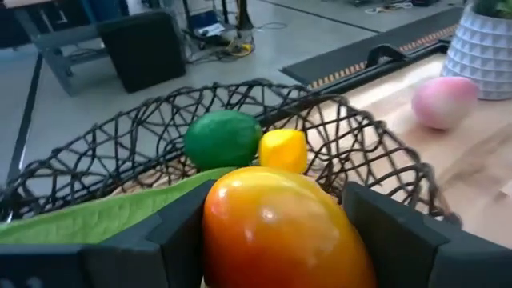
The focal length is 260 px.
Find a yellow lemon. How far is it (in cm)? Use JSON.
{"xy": [282, 150], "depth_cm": 24.5}
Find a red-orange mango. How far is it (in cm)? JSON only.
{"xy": [275, 232], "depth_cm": 7.3}
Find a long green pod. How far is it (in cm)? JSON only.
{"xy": [105, 212], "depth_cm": 18.0}
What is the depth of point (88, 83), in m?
2.478
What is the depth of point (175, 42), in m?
2.395
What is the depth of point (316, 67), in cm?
246.0
